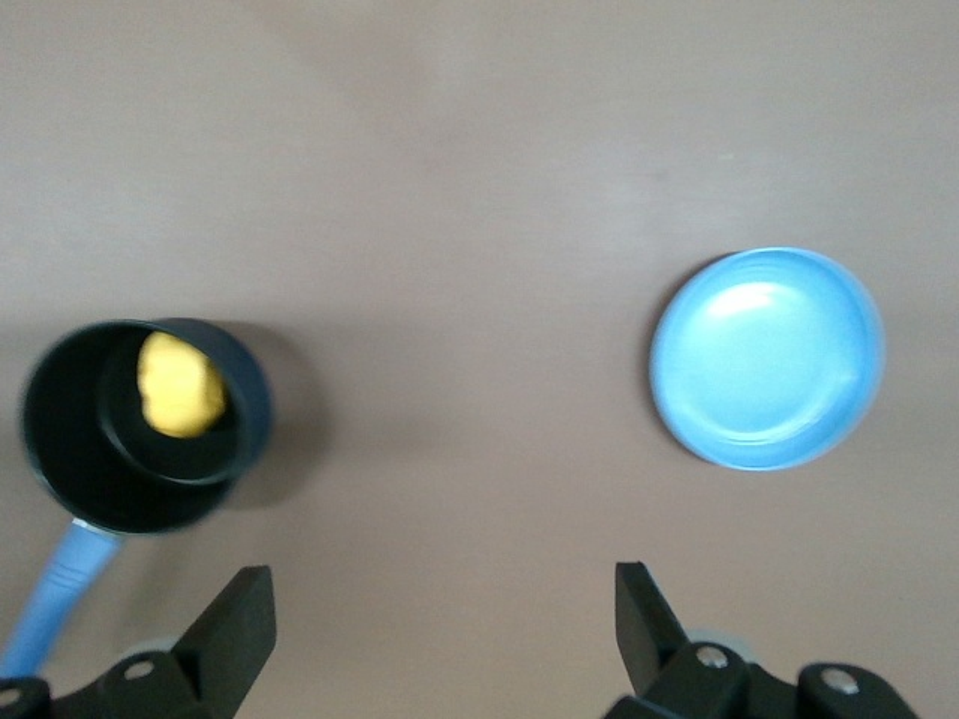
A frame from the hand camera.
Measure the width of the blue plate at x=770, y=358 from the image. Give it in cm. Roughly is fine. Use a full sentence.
The blue plate at x=770, y=358 is approximately 20 cm in width.
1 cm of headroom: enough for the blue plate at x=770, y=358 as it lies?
nope
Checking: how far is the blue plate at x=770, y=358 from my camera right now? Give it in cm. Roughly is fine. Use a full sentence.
In this image, the depth of the blue plate at x=770, y=358 is roughly 51 cm.
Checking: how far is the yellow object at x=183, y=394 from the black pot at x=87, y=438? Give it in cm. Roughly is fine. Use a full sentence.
The straight-line distance between the yellow object at x=183, y=394 and the black pot at x=87, y=438 is 10 cm.
